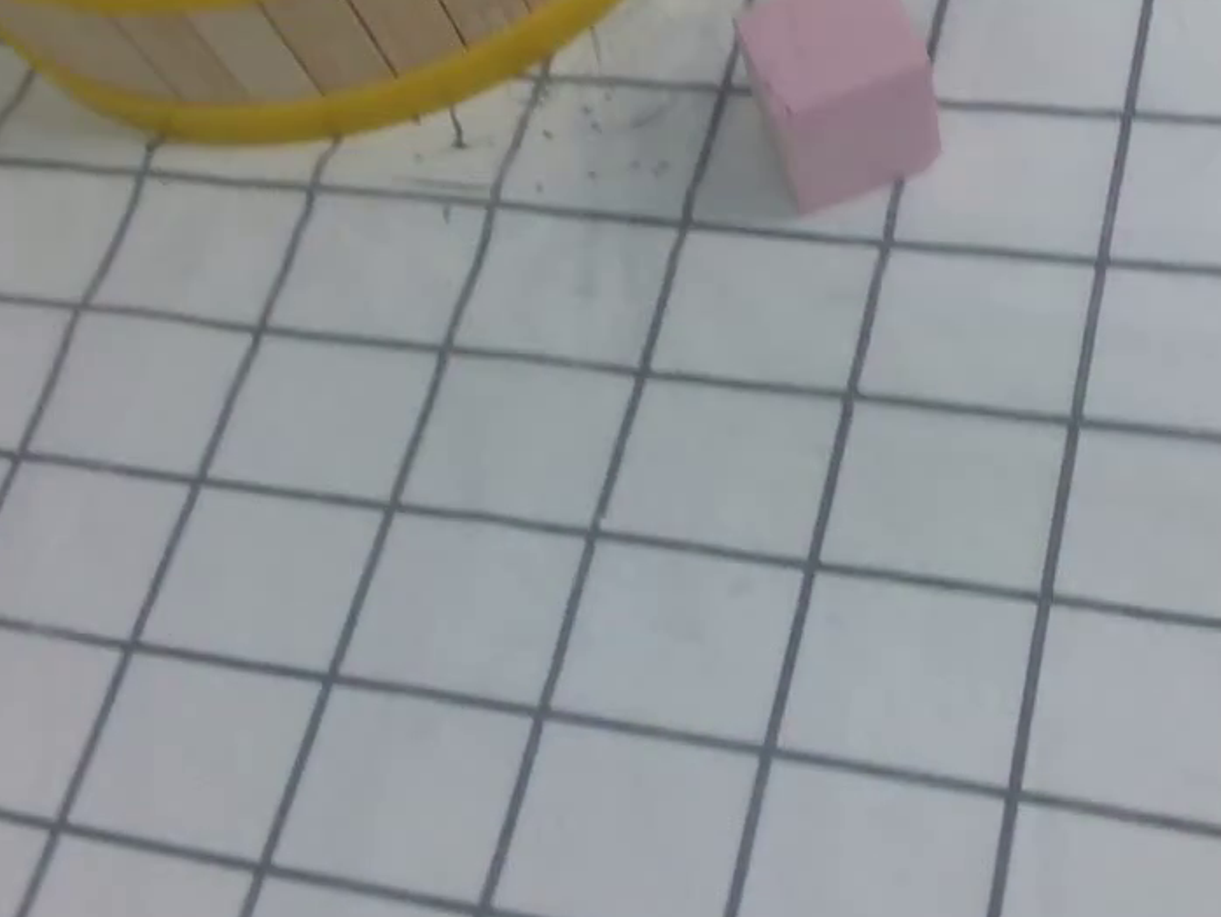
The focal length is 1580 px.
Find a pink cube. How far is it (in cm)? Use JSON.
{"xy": [840, 88], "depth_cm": 33.3}
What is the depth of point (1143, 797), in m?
0.29
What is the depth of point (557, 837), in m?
0.31
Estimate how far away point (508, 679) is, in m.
0.33
